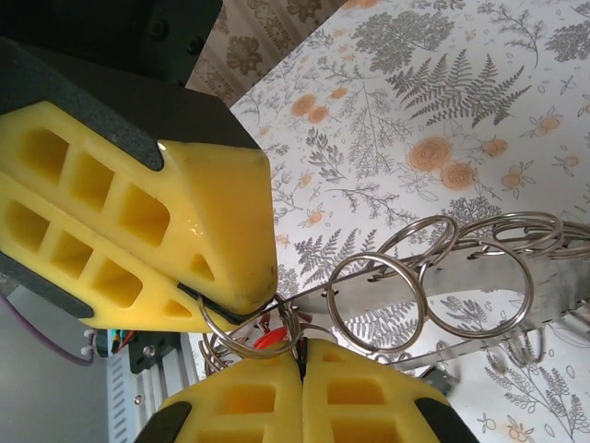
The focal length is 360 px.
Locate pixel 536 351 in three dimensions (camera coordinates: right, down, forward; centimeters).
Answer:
(15.4, 8.4, 22.9)

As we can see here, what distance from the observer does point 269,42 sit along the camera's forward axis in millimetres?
652

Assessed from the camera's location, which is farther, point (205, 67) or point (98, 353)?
point (205, 67)

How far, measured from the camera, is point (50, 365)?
51.5cm

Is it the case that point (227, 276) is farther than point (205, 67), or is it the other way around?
point (205, 67)

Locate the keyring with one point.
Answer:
(479, 278)

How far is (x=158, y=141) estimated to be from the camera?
66 mm

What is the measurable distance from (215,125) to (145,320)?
49mm

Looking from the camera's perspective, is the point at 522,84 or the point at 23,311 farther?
the point at 23,311

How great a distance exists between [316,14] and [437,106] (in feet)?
1.304

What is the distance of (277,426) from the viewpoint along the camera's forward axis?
0.182ft

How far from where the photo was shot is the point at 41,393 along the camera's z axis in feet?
1.576

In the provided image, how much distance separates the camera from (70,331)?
53.2 cm

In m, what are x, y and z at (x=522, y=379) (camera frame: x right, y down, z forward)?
(0.143, 0.101, 0.226)

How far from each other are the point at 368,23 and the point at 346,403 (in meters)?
0.557

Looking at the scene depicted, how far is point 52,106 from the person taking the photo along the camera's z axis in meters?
0.067

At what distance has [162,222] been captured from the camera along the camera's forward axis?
0.079m

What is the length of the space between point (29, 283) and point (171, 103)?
0.175ft
